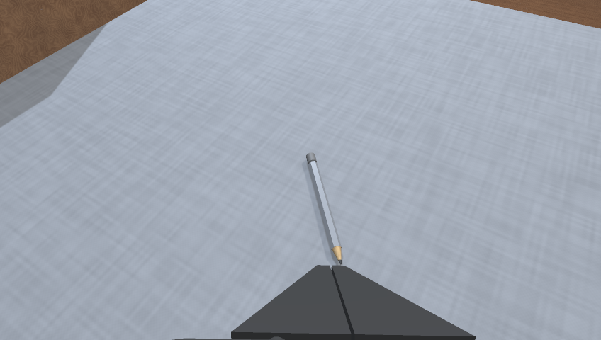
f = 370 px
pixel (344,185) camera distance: 28.7 centimetres
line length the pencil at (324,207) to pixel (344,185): 3.1 centimetres
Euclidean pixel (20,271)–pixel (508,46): 48.9 centimetres
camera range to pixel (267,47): 41.4 centimetres
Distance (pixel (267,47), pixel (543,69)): 28.9 centimetres
